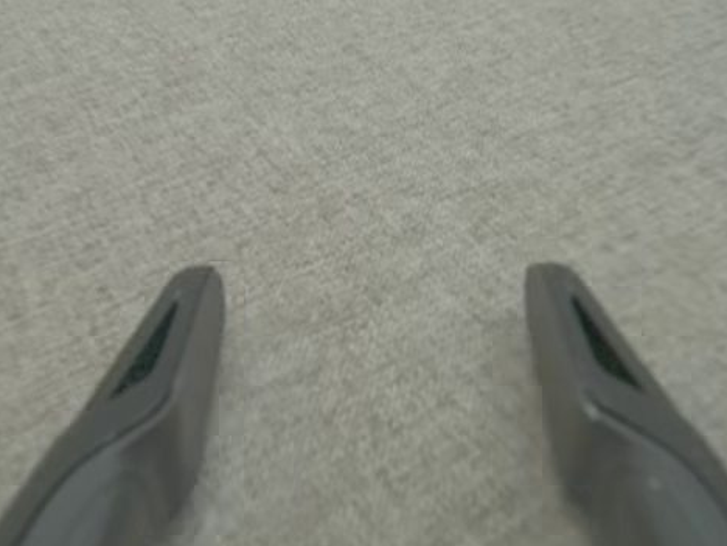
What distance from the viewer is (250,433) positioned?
97mm

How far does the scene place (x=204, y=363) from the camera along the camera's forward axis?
93 mm

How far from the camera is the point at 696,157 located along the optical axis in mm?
132

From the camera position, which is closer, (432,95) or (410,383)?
(410,383)

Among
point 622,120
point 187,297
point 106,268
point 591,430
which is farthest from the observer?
point 622,120

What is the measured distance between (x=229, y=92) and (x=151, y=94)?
0.051 feet

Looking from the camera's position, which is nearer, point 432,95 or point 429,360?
point 429,360

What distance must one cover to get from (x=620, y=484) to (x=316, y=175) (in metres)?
0.077

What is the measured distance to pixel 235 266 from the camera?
11.7 centimetres

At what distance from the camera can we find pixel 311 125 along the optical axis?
0.141 meters

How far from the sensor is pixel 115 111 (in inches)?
5.81

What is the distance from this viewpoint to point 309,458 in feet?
0.309

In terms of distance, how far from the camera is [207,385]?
9.3 cm

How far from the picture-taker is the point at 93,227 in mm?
124

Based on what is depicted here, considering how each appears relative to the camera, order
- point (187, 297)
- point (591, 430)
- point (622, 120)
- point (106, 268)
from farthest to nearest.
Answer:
point (622, 120), point (106, 268), point (187, 297), point (591, 430)

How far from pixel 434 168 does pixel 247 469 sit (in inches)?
2.44

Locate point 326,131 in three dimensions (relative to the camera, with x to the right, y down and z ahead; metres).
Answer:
(-0.007, -0.026, 0.140)

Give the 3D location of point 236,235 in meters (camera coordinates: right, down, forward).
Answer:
(-0.020, -0.006, 0.121)

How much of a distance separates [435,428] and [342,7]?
0.378ft

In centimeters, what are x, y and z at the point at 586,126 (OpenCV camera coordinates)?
(4.1, -2.7, 13.9)

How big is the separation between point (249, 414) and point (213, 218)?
0.125 feet

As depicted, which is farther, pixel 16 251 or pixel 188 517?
pixel 16 251

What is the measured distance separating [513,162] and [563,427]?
0.061 m
